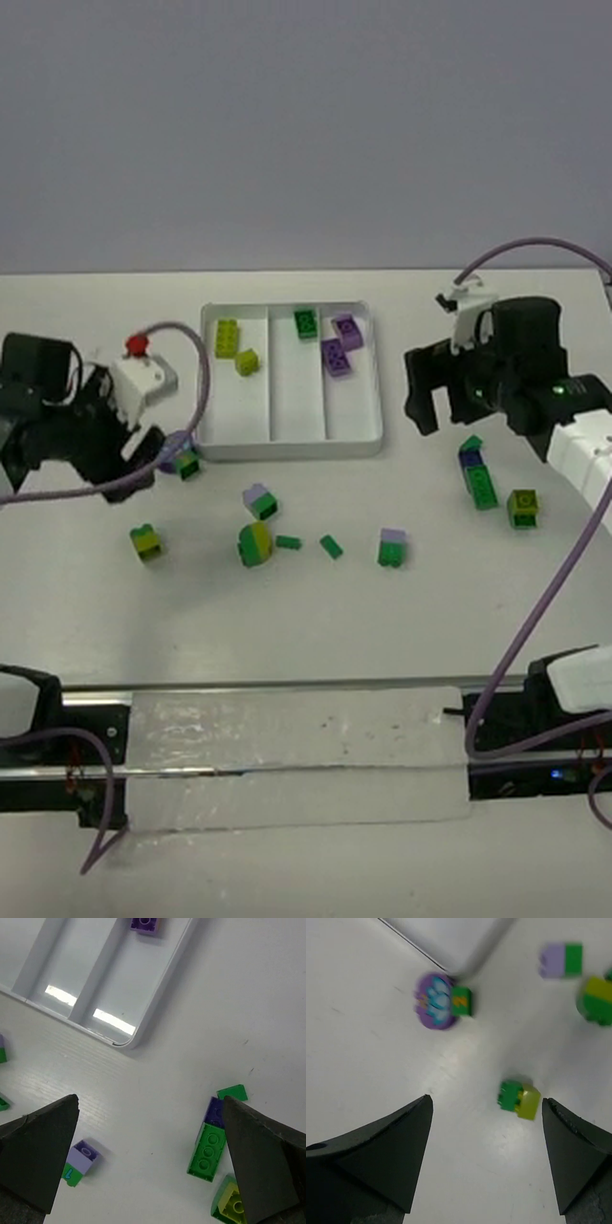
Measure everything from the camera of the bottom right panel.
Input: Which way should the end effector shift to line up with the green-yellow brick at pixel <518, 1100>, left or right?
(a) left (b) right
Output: b
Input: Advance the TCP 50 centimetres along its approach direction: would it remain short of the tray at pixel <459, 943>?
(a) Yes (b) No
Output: b
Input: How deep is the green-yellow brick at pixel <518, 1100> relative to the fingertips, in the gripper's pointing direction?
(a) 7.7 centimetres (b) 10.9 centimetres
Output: a
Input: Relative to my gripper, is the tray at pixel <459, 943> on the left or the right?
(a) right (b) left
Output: b
